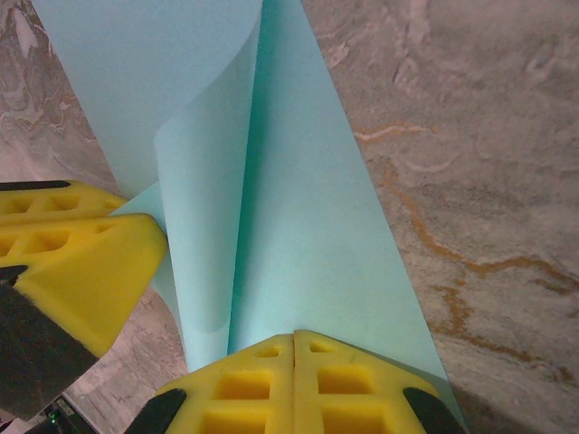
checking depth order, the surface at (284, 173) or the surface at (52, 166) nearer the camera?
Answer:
The surface at (284, 173) is the nearer one.
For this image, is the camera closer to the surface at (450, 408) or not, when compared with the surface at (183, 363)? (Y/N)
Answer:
Y.
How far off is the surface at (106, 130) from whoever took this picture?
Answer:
Somewhere near 5.1 inches.
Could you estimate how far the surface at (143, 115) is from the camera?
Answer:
4.3 inches, roughly.
